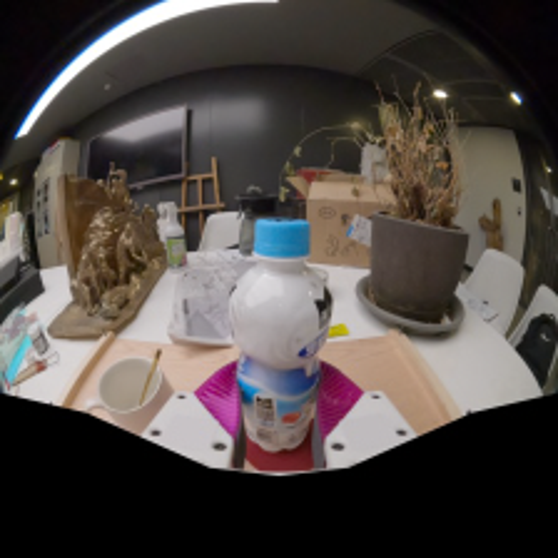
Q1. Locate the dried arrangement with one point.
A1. <110, 262>

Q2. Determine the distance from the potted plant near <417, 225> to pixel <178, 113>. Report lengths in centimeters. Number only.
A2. 255.6

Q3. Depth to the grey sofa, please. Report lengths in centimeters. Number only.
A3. Not in view.

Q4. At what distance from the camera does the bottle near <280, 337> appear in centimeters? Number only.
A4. 9.6

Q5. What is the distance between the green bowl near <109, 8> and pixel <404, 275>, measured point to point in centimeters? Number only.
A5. Green bowl not found.

